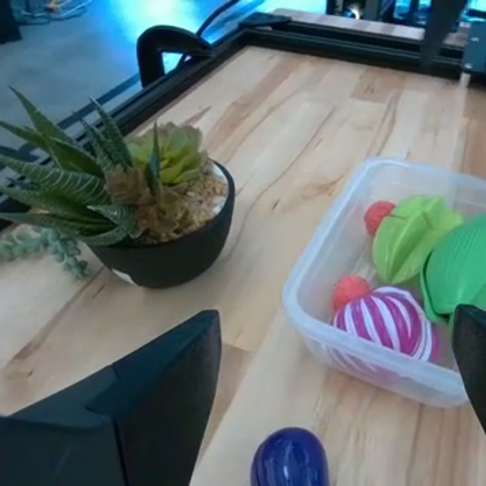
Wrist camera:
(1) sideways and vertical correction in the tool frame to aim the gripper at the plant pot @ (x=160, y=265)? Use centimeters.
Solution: It's 9.1 cm left and 4.4 cm down in the gripper's frame.
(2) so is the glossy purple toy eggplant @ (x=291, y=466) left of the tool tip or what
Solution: Yes
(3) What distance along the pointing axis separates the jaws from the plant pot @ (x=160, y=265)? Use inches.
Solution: Around 6.0 in to go.
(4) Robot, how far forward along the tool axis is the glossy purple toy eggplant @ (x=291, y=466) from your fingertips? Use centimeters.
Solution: Still 5.1 cm.
